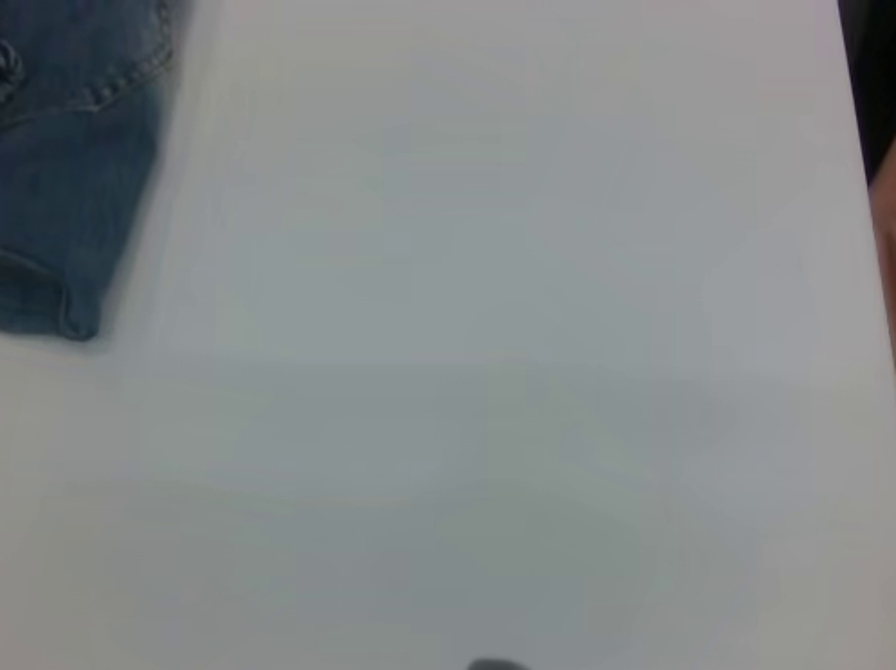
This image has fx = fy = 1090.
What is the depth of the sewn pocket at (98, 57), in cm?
51.2
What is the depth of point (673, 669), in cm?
42.0
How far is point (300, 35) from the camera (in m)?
0.573
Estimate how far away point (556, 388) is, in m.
0.475
